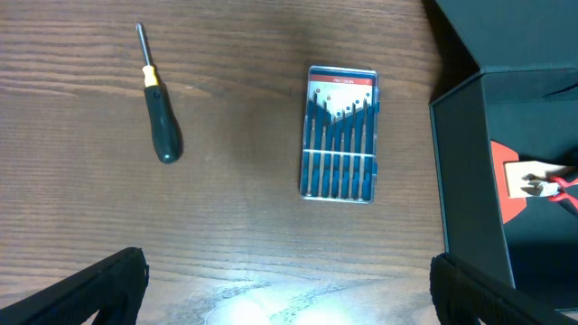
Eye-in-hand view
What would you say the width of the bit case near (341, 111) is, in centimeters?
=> around 7.1 centimeters
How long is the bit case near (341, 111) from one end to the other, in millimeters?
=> around 134 millimeters
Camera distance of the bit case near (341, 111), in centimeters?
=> around 29.4 centimeters
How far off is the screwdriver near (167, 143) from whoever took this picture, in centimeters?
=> around 27.1 centimeters
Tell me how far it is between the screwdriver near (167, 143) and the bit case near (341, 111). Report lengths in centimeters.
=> around 17.0 centimeters
